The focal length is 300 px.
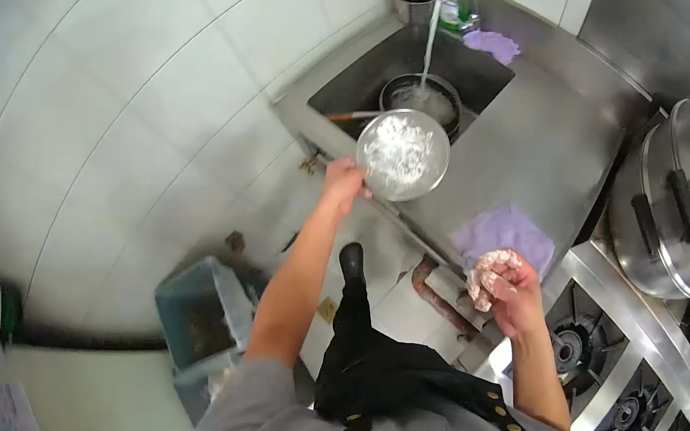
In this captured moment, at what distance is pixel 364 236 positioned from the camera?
150.1 centimetres

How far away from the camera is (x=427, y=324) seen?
133.8cm

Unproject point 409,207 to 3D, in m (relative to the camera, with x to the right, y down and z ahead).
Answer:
(0.145, -0.018, 0.658)

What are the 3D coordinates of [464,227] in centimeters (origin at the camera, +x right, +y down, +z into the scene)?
(25.6, 2.6, 60.0)

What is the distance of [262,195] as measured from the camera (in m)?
1.21

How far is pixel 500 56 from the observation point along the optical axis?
28.01 inches

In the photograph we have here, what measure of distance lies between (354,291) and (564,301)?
0.82 metres

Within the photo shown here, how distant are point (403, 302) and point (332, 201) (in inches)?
43.01

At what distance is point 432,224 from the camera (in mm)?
631

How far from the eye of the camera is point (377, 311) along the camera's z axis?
4.732 ft

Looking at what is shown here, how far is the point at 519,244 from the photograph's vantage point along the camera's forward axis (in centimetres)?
56.1

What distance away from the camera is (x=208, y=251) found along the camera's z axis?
43.30 inches

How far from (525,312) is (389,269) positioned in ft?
3.82

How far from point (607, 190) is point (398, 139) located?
21.92 inches

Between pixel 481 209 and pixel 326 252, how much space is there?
1.204 ft

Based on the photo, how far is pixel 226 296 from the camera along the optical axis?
939 mm

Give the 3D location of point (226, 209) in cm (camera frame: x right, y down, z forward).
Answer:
(-47.5, -2.5, 112.0)
